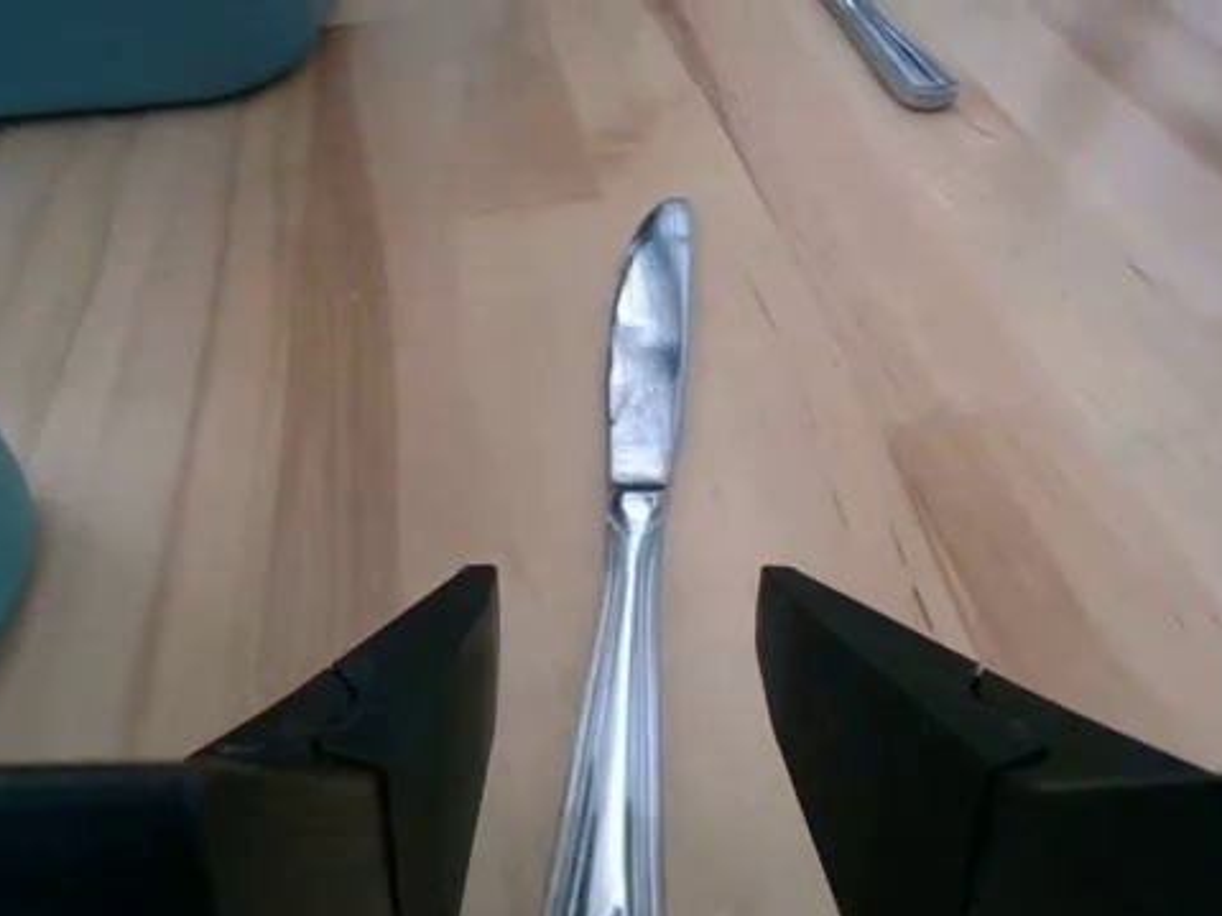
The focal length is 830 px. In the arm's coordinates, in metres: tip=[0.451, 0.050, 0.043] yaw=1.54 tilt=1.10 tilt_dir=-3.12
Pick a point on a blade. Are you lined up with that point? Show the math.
Blade: at (656, 284)
Spot straight below the gripper: (640, 742)
Error right in the picture ≈ 0.011 m
Error up in the picture ≈ 0.120 m
Picture right, in the arm's axes = (cos(yaw), sin(yaw)) = (cos(1.54), sin(1.54)) = (0.031, 1.000)
Picture up, in the arm's axes = (-sin(yaw), cos(yaw)) = (-1.000, 0.031)
Move = error right · picture right + error up · picture up = 0.011 · (0.031, 1.000) + 0.120 · (-1.000, 0.031) = (-0.120, 0.015) m
New position = tip + move = (0.451, 0.050) + (-0.120, 0.015) = (0.331, 0.065) m
Distance to move = √((-0.120)² + 0.015²) = 0.121 m
Lined up (within 0.02 m)? 0.121 ≥ 0.02, so no
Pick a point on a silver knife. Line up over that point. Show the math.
Silver knife: at (611, 866)
Spot straight below the gripper: (640, 742)
Error right in the picture ≈ -0.006 m
Error up in the picture ≈ -0.019 m
Picture right, in the arm's axes = (cos(yaw), sin(yaw)) = (cos(1.54), sin(1.54)) = (0.031, 1.000)
Picture up, in the arm's axes = (-sin(yaw), cos(yaw)) = (-1.000, 0.031)
Move = error right · picture right + error up · picture up = -0.006 · (0.031, 1.000) + (-0.019) · (-1.000, 0.031) = (0.019, -0.007) m
New position = tip + move = (0.451, 0.050) + (0.019, -0.007) = (0.470, 0.043) m
Distance to move = √(0.019² + (-0.007)²) = 0.02025 m
Lined up to begin with (within 0.02 m)? 0.02025 ≥ 0.02, so no
